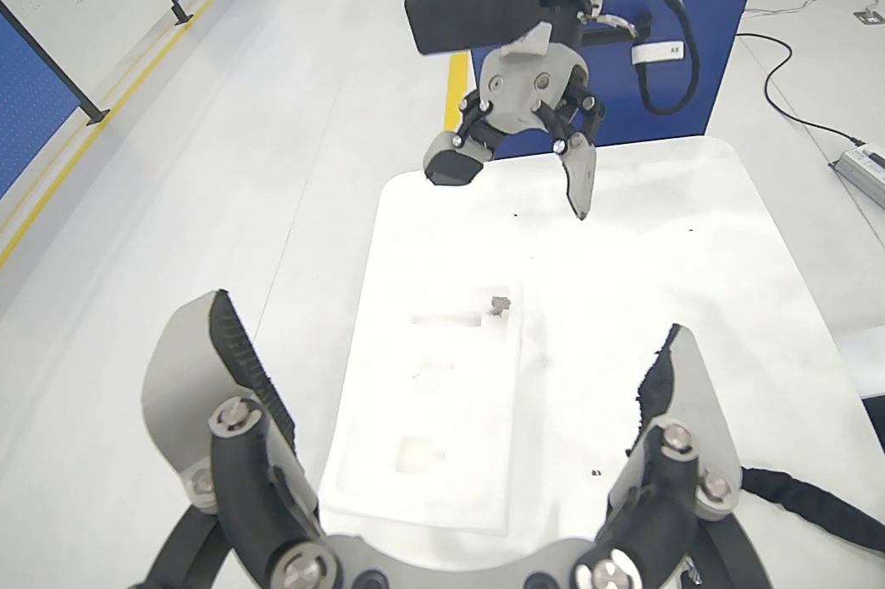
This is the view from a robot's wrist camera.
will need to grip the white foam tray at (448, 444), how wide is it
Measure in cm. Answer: 18.0
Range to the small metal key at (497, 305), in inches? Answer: 20.5
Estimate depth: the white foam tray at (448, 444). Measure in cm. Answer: 43.7
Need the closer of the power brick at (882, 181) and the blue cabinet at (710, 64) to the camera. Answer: blue cabinet
